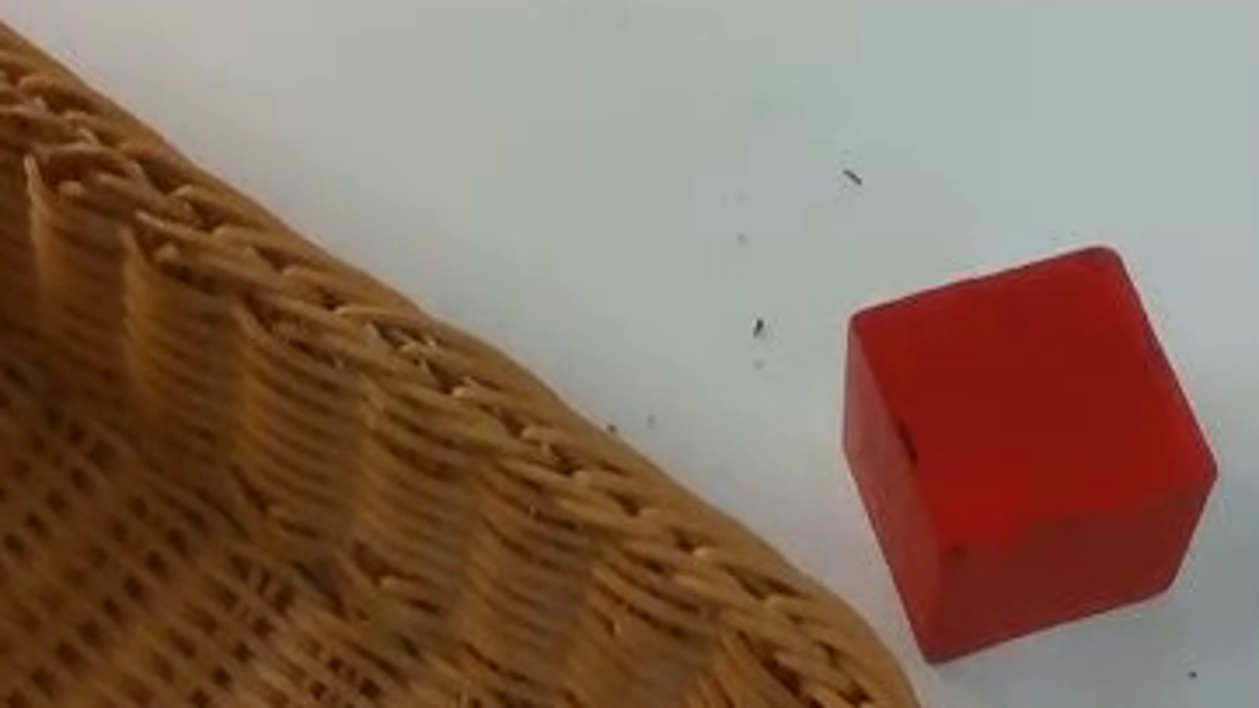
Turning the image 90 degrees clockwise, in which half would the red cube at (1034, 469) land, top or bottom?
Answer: Bottom
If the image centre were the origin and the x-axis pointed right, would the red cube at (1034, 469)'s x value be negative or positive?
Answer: Positive
